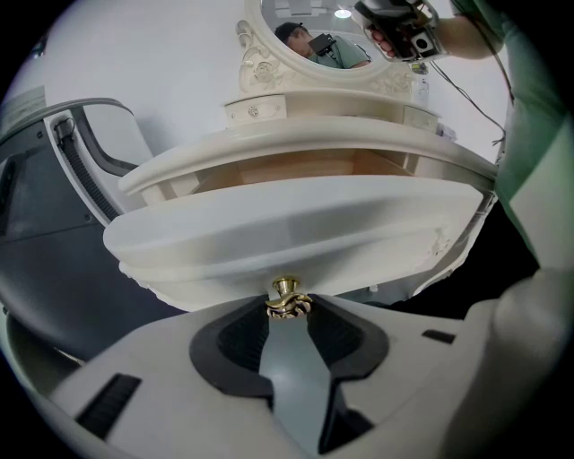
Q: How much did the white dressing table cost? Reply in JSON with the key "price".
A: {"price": "can't tell from the photo"}
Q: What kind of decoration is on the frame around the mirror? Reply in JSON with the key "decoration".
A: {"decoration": "carved, raised floral and scroll shapes"}
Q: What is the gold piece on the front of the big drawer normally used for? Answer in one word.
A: Pulling
Q: How much farther than the dressing table at (314,144) is point (404,167) from the camera? Measure in centimetres.
A: about 5.1 cm
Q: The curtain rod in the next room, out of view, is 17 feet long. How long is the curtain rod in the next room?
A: 17 feet
